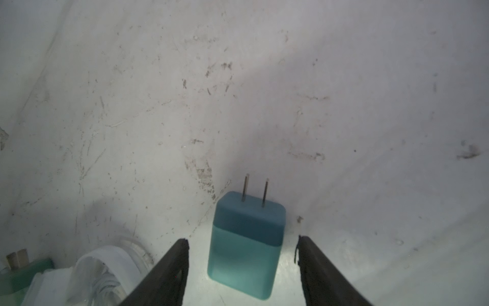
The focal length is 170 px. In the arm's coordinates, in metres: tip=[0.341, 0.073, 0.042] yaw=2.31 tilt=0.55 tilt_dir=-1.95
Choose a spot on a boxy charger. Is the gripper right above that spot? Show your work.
Boxy charger: pixel (246, 249)
Spot straight below the gripper: (243, 245)
Gap right in the image ≈ 0.002 m
Gap up in the image ≈ -0.002 m
Image right, in the arm's axes = (cos(yaw), sin(yaw)) = (cos(2.31), sin(2.31)) = (-0.674, 0.739)
Image up, in the arm's axes = (-sin(yaw), cos(yaw)) = (-0.739, -0.674)
Move = gap right × image right + gap up × image up = 0.002 × (-0.674, 0.739) + (-0.002) × (-0.739, -0.674) = (0.000, 0.003) m
New position = tip + move = (0.341, 0.073) + (0.000, 0.003) = (0.341, 0.076) m
Length of the move = √(0.000² + 0.003²) = 0.003 m
Lined up (within 0.02 m)? 0.003 < 0.02, so yes
